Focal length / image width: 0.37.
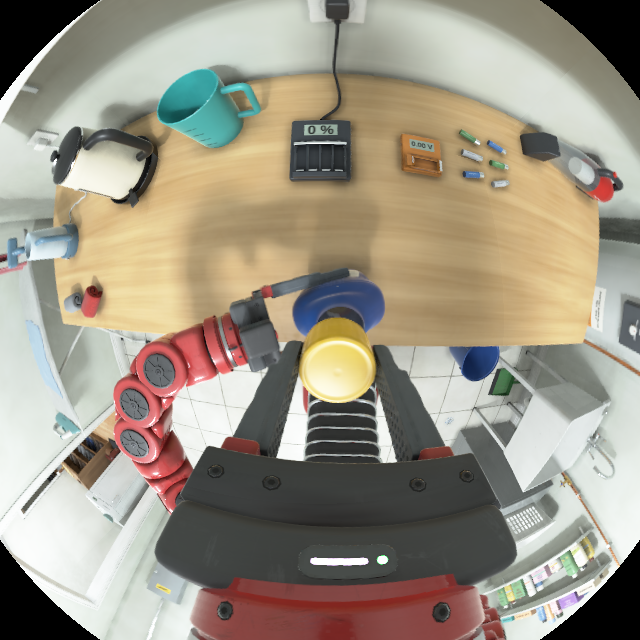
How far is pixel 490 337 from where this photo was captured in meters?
0.44

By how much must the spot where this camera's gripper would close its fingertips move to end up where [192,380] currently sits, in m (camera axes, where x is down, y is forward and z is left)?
(0.042, 0.056, 0.150)

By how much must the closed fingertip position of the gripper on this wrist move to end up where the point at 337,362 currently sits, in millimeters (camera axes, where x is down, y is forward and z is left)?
(2, -27, 2)

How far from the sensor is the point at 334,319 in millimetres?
165

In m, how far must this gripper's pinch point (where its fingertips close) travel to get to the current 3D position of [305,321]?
0.08

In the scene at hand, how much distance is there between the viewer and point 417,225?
1.270ft

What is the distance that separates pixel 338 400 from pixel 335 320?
5.5 centimetres

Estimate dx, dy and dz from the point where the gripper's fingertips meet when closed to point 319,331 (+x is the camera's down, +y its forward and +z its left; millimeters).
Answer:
(-17, -17, 13)

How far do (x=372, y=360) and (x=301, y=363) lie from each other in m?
0.04

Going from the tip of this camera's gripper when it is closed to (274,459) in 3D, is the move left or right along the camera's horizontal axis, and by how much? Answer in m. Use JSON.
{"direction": "left", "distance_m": 0.025}

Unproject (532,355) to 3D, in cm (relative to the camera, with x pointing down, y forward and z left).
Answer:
(27.7, 128.0, -166.1)

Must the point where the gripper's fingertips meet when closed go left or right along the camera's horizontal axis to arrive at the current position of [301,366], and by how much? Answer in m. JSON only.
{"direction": "left", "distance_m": 0.024}

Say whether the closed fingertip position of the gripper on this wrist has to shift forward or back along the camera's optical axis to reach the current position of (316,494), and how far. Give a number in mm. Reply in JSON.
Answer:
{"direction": "back", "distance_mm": 121}

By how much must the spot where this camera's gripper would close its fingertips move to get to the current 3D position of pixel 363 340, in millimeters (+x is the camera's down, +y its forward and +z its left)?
(-11, -24, -14)

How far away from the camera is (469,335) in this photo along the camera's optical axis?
44.4 cm

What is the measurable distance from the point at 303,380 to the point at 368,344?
0.05m

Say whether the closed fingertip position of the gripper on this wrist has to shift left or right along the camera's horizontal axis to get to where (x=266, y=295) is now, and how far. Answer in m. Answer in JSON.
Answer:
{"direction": "left", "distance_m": 0.071}

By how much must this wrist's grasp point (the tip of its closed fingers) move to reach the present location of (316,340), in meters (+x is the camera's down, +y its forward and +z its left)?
(-0.012, -0.029, 0.014)

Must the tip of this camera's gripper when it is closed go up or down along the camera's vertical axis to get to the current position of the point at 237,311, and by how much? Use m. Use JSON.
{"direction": "up", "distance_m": 0.033}

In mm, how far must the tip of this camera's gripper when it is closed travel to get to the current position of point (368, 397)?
1015
